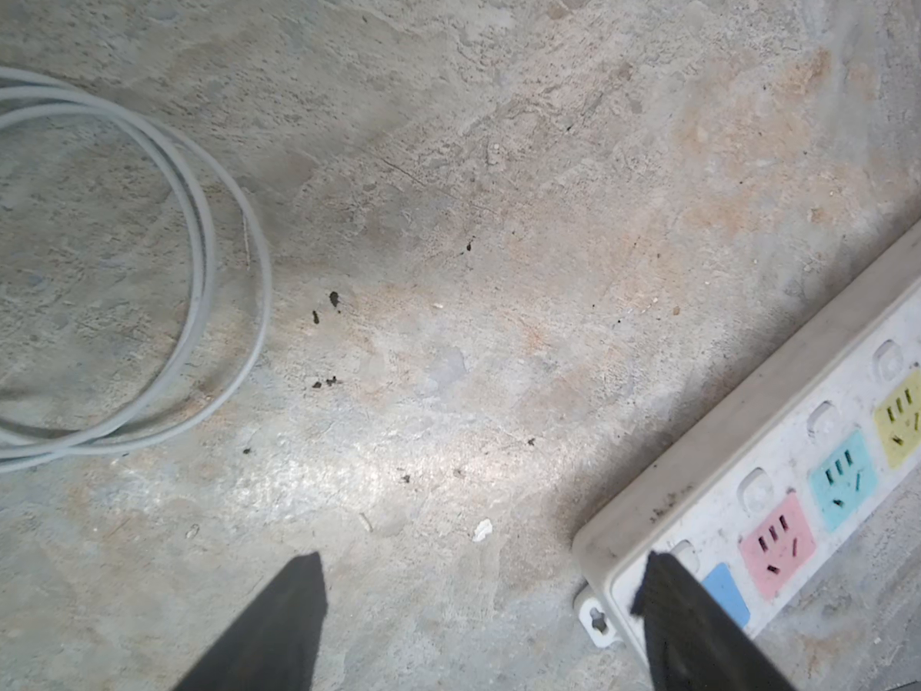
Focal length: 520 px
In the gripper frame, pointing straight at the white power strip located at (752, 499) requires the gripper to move down.
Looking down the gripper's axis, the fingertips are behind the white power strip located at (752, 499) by 0.087 m.
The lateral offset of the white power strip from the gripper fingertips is 0.108 m to the right.
